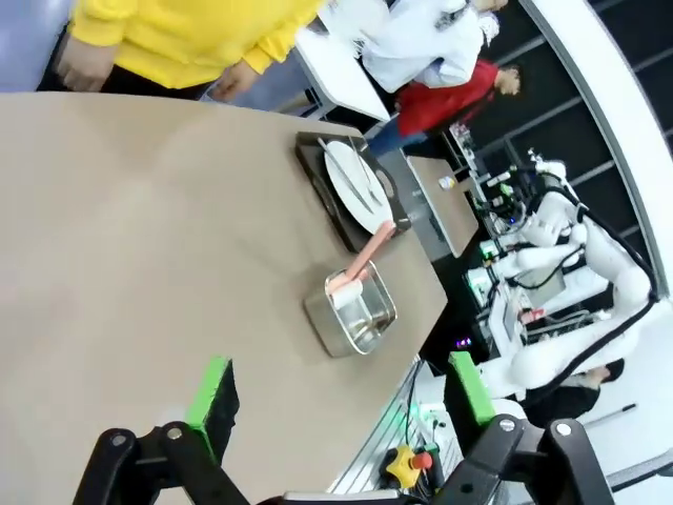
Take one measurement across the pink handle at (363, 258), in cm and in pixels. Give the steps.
Actual size ≈ 11.1 cm
Opposite edges: (348, 279), (392, 221)
Apparent size = √((392 - 348)² + (279 - 221)²) = 73 px
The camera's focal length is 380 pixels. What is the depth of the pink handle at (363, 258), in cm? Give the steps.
Distance from the camera = focal length · actual size / apparent size = 380 · 11.1 / 73 = 57.8 cm
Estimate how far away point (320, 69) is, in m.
1.123
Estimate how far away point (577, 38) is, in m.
2.790
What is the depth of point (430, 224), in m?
1.955
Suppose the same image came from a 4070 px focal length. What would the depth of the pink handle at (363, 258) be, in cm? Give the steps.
Distance from the camera = focal length · actual size / apparent size = 4070 · 11.1 / 73 = 618.9 cm
